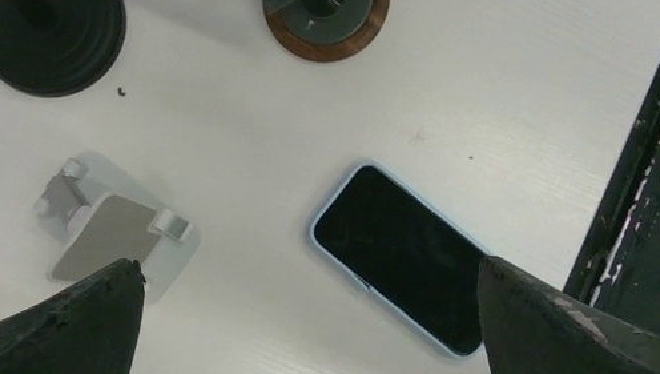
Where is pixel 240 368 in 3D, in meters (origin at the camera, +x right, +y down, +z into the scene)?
(-0.065, 0.131, 0.412)

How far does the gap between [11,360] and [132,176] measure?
0.356 meters

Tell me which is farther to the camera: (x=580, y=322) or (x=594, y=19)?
(x=594, y=19)

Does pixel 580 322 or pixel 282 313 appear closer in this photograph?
pixel 580 322

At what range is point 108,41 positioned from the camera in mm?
420

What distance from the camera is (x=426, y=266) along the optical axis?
0.412 metres

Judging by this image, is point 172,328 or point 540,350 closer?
point 540,350

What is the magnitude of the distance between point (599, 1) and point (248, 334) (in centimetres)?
36.3

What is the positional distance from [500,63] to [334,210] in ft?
0.551

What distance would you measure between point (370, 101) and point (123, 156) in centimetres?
18.9

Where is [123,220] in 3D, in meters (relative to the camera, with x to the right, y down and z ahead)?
(-0.128, 0.021, 0.351)

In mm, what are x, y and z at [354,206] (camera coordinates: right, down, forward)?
(17, 15, 414)

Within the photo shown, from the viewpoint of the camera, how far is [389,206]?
41.5cm

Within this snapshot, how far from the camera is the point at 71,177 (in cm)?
40.4

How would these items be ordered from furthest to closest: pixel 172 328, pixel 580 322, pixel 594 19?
pixel 594 19 > pixel 172 328 > pixel 580 322

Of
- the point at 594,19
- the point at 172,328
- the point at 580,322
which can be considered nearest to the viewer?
the point at 580,322

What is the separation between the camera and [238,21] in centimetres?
43.4

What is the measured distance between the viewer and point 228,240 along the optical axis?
42.0 centimetres

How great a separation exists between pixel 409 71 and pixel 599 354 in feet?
1.198

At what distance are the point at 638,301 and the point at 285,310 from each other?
0.843ft

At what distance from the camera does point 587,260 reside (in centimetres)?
42.5

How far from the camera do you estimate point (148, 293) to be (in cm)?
40.6

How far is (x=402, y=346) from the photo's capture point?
416mm
